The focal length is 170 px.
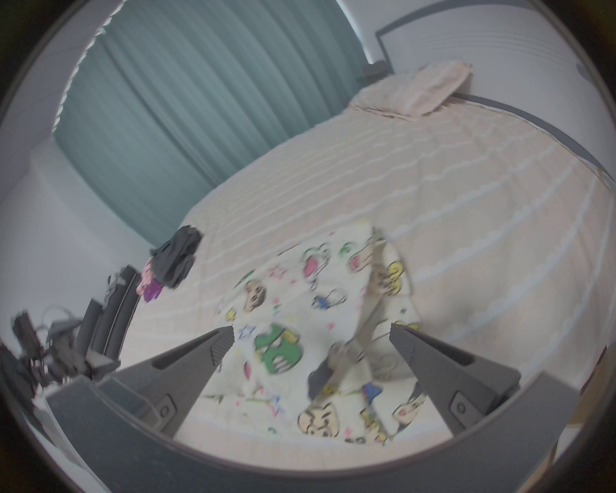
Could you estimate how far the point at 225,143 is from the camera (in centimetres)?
122.7

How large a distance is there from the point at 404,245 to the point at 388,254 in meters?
0.06

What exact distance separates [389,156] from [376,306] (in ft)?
1.19

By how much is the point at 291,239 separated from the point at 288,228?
1.53 inches

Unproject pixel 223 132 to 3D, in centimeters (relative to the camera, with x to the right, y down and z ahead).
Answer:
(-71.6, -98.2, 115.2)

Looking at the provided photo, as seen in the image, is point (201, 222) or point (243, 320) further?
point (201, 222)

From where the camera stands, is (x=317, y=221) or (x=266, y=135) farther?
(x=266, y=135)

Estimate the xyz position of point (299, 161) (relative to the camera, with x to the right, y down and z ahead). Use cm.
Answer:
(-3.2, -33.9, 61.2)

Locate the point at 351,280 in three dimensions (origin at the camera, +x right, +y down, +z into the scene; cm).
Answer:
(4.4, 3.3, 16.3)

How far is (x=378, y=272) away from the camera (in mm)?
165

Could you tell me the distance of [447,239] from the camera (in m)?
0.18

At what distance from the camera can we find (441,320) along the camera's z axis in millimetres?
132

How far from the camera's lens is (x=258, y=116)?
111.0 centimetres

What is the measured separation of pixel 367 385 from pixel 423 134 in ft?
1.81

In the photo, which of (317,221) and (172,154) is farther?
(172,154)

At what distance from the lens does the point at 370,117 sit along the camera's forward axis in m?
0.60

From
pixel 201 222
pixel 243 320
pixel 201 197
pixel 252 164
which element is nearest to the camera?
pixel 243 320

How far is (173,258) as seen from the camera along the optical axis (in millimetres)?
509

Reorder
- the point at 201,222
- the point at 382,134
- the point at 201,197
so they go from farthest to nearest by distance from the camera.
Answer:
the point at 201,197
the point at 201,222
the point at 382,134

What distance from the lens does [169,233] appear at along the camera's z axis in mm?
1818

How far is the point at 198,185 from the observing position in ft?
4.73

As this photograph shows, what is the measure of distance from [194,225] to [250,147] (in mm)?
886

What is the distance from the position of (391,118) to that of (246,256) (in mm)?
698
